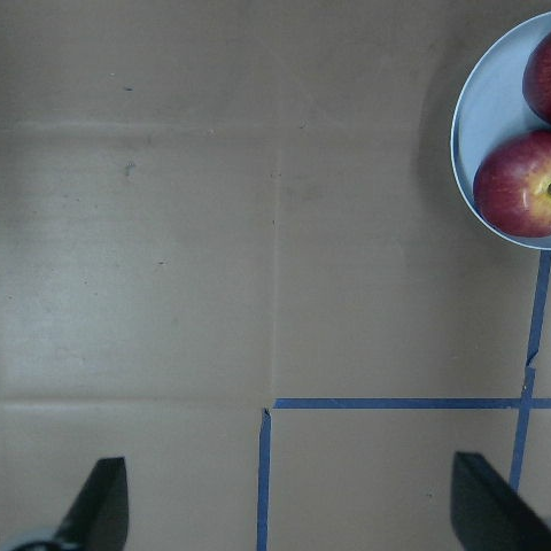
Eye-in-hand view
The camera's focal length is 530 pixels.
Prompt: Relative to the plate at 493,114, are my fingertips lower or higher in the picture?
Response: lower

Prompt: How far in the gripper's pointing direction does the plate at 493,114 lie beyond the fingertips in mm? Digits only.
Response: 283

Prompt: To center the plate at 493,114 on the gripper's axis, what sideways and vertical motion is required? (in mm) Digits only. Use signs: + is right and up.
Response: (+181, +159)

